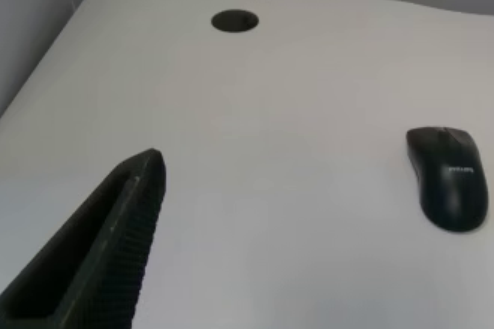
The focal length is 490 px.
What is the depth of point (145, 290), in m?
0.332
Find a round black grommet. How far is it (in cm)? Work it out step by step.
Location: (234, 20)
Edges: (211, 20), (258, 20)
Apparent size = 258 − 211 = 47 px
Physical size ≈ 5.7 cm
Depth = focal length × physical size ÷ apparent size = 490 × 5.7 ÷ 47 = 59.4 cm
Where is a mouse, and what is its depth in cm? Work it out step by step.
Location: (446, 177)
Edges: (420, 185), (482, 169)
Apparent size = √((482 − 420)² + (185 − 169)²) = 64 px
Physical size ≈ 5.1 cm
Depth = focal length × physical size ÷ apparent size = 490 × 5.1 ÷ 64 = 39.0 cm
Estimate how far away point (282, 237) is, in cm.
37.1
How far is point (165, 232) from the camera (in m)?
0.369
